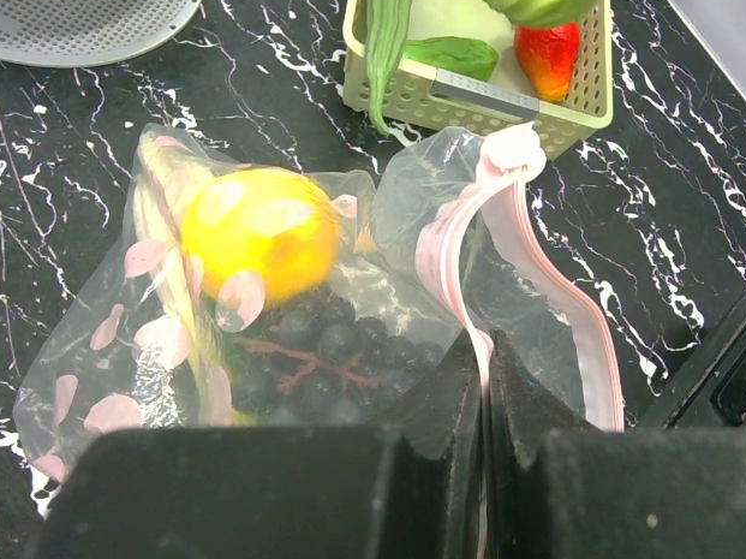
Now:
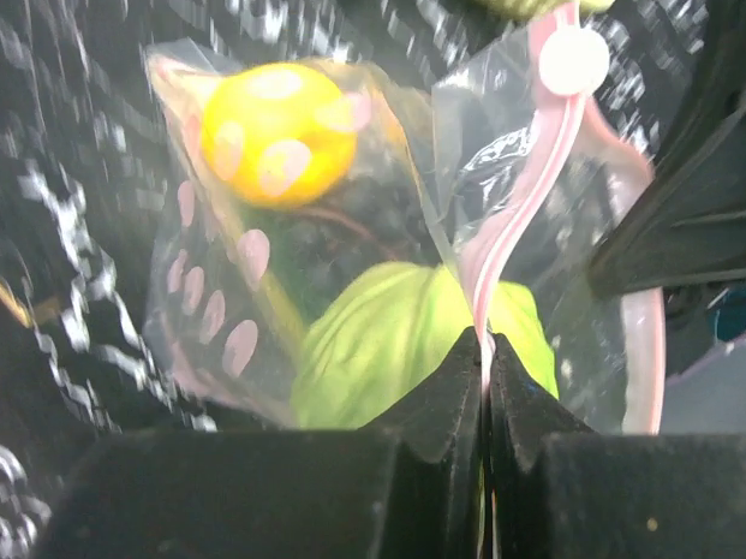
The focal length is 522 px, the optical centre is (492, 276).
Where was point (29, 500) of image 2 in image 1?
out of view
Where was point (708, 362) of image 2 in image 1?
out of view
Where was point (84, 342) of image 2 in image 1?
out of view
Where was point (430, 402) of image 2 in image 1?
on the gripper
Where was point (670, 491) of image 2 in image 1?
on the gripper
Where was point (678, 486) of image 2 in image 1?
on the gripper
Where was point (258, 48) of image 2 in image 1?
hidden
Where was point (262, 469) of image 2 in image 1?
on the gripper
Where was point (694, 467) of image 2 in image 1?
on the gripper
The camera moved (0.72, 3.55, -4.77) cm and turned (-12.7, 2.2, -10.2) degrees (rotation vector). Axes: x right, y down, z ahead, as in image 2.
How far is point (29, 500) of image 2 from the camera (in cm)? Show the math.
Same point in image 1: out of view, so can't triangulate
Depth: about 32.8 cm
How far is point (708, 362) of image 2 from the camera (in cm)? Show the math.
Same point in image 1: out of view, so can't triangulate
Depth: about 58.9 cm
